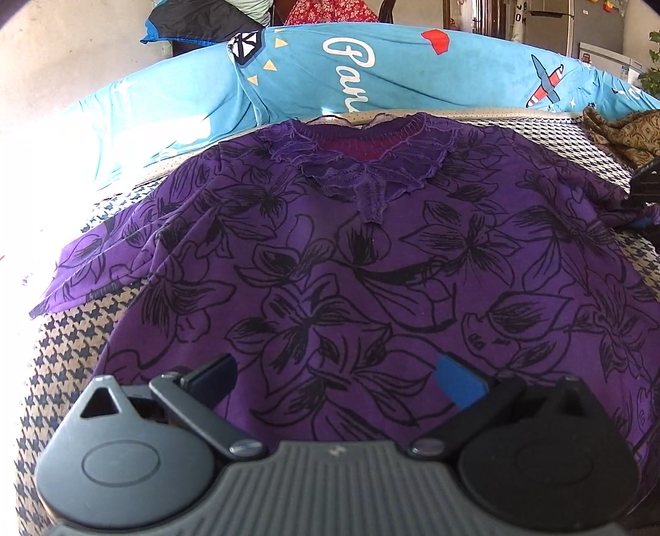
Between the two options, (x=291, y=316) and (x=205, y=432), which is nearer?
(x=205, y=432)

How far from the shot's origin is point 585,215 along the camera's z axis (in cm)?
23.3

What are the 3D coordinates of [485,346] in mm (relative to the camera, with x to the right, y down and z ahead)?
(91, 38, 171)

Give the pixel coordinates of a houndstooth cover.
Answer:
(66,342)

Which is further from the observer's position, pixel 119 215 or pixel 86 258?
pixel 119 215

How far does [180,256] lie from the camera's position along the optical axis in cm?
22.6

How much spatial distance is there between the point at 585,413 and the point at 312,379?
0.138 metres

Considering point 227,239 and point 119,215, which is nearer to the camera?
point 227,239

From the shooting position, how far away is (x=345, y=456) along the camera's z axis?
0.057m

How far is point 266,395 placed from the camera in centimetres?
16.3

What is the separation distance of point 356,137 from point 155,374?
13.55 inches

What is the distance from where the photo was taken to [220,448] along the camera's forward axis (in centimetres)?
5.9

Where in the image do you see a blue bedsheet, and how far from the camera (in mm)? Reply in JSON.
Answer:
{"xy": [288, 78], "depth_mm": 388}

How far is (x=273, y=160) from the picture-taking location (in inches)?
13.31

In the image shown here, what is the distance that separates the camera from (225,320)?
19.8cm

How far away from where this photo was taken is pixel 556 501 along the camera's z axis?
35 mm

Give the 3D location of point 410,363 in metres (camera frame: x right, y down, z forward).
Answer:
(0.042, 0.045, 0.170)

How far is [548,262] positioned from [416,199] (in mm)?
135

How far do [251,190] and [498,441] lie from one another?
0.991ft
